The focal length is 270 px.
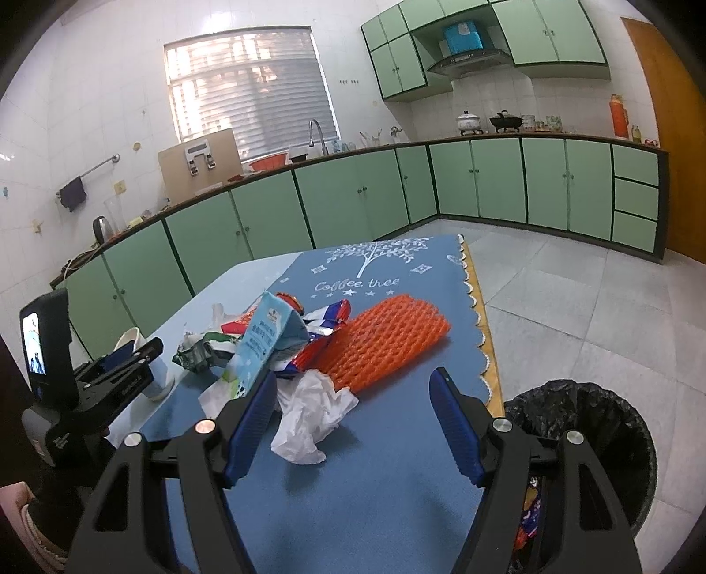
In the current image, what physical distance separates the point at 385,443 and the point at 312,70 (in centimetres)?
290.1

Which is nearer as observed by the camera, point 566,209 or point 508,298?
point 508,298

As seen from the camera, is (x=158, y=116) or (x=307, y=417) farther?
(x=158, y=116)

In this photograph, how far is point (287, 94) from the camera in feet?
6.097

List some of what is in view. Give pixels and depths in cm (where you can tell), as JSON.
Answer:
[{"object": "black bag", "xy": [624, 449]}, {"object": "blue table mat", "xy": [397, 464], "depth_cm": 15.1}, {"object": "orange foam net", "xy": [380, 345]}]

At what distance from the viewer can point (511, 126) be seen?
5.306 feet

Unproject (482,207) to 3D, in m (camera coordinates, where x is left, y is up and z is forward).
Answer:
(-1.123, 0.813, 2.076)

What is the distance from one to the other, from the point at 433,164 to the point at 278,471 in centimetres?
266.5

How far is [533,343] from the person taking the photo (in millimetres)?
841

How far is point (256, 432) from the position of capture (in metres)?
0.084

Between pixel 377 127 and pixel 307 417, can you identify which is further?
pixel 377 127

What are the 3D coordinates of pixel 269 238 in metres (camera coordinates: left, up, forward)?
(0.540, 0.399, 1.660)

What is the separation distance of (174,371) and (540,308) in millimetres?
1274

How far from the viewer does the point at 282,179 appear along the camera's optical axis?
5.216 feet

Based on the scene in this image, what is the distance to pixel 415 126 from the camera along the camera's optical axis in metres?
2.706

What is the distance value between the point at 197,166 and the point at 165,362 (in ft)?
5.428

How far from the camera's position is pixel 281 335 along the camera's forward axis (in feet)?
0.612

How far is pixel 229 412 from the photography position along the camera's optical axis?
0.263 ft
